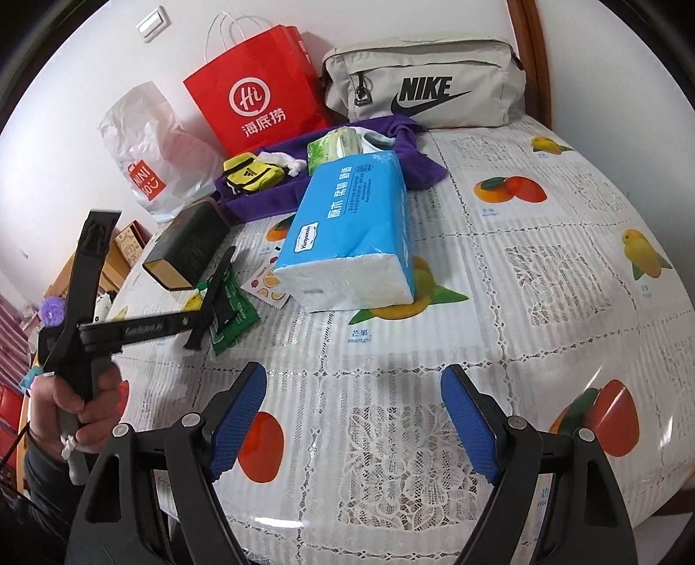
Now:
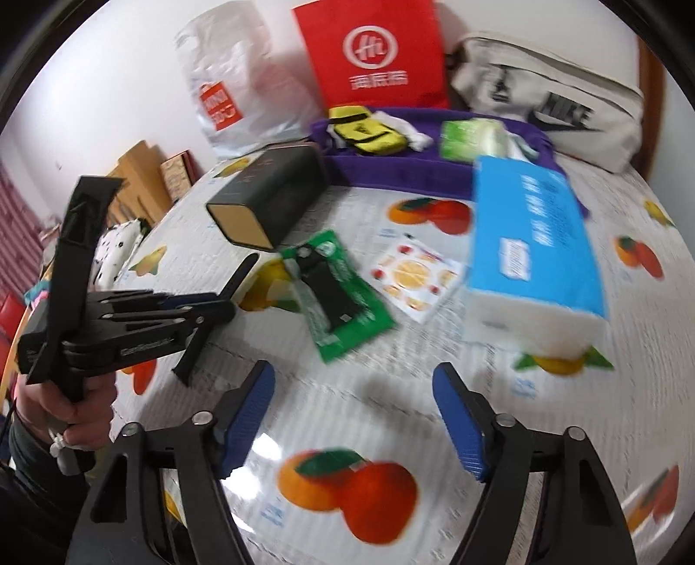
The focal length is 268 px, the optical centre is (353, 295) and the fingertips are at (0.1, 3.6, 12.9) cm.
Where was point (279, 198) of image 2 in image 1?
[189, 247]
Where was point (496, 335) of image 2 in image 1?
[325, 299]
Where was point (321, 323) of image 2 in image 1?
[216, 329]
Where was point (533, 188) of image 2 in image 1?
[345, 176]
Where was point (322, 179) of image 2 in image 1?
[224, 223]
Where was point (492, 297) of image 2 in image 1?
[288, 270]
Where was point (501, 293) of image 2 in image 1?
[293, 265]
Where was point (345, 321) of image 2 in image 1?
[227, 324]
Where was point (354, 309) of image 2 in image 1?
[234, 313]
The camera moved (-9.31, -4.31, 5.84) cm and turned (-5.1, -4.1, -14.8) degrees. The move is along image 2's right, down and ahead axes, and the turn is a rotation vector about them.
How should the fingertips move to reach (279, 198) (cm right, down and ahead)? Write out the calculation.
Match in image 1: (189, 247)
Lens distortion: too large to triangulate
Depth ≈ 23.9 cm
Right of the camera ≈ -7.0 cm
Down from the camera ≈ -9.4 cm
Offset = (right, down, depth) - fingertips = (-7.0, -9.4, 23.9) - (0.1, 3.6, 12.9) = (-7.1, -13.0, 11.0) cm
Would closing now pinch that exact spot? no
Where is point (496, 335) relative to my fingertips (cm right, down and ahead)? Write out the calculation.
Match in image 1: (325, 299)
Lens distortion: too large to triangulate
Depth ≈ 14.4 cm
Right of the camera ≈ 8.7 cm
Down from the camera ≈ 2.4 cm
Offset = (right, down, depth) - fingertips = (8.7, 2.4, 14.4) - (0.1, 3.6, 12.9) = (8.6, -1.2, 1.5) cm
Would closing now pinch that exact spot? no
